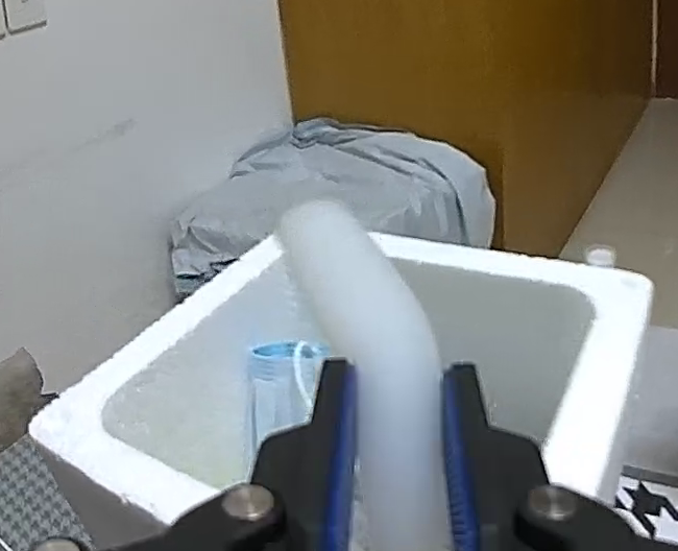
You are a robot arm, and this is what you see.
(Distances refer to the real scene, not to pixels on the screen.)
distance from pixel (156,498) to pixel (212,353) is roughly 0.09 metres
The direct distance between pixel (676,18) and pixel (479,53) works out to 2.57 metres.
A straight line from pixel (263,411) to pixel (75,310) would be 1.11 metres long.
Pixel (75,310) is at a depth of 1.24 metres.
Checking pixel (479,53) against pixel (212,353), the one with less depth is pixel (212,353).
